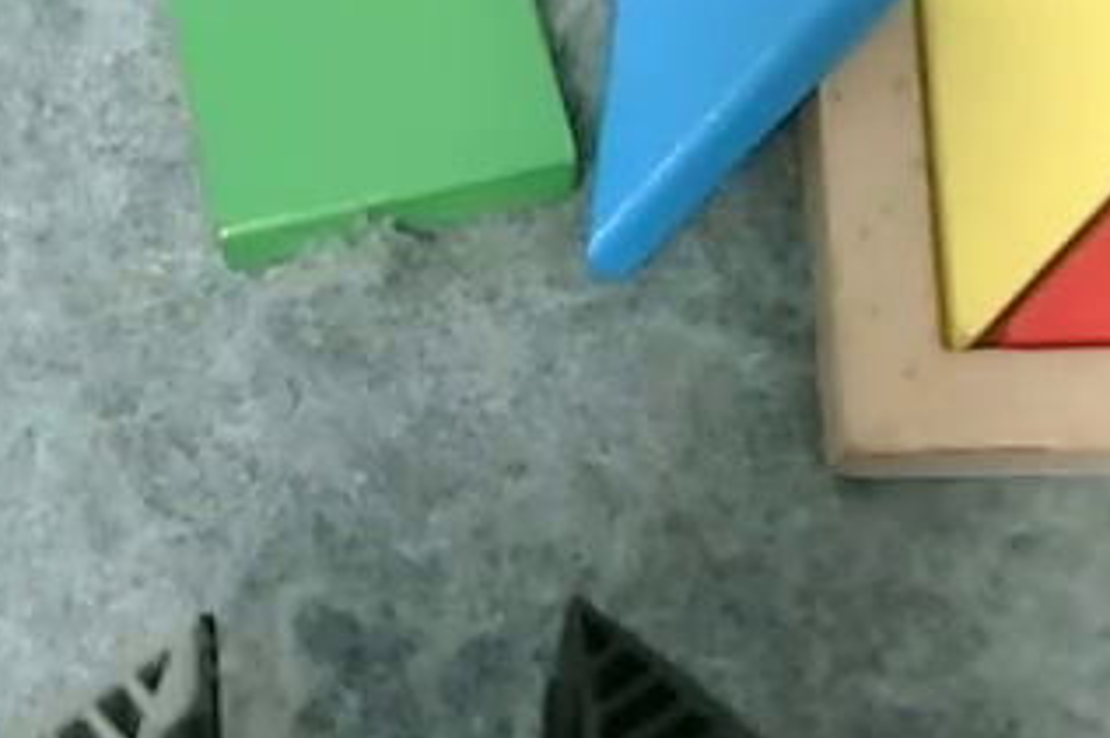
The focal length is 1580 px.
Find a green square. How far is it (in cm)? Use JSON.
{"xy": [362, 29], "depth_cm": 15.5}
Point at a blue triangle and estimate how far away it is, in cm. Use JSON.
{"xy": [740, 1], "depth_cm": 14.9}
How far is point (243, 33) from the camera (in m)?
0.16
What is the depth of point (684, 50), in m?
0.15
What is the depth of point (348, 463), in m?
0.16
